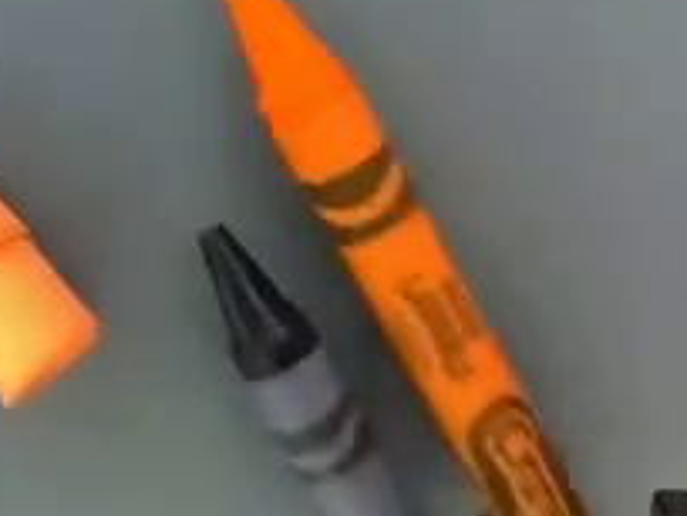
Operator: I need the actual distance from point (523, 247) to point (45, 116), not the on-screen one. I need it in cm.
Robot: 4.6 centimeters
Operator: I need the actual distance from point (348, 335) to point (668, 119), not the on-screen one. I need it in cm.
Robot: 3.8 centimeters
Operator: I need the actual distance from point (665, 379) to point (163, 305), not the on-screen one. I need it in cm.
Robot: 5.4 centimeters
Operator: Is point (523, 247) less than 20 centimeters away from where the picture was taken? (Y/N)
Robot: Y
